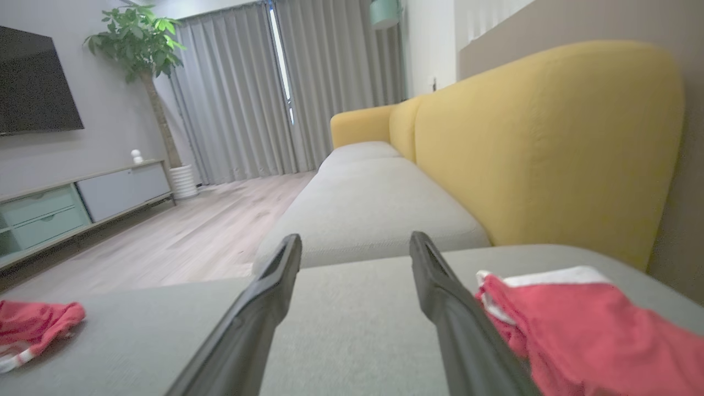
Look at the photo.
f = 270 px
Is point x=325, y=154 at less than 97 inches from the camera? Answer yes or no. no
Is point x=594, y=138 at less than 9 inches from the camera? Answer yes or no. no
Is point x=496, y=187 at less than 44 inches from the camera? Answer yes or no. yes
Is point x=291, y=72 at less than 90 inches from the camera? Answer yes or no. no
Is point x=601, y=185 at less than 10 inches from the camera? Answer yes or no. no
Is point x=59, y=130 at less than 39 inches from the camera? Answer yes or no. no
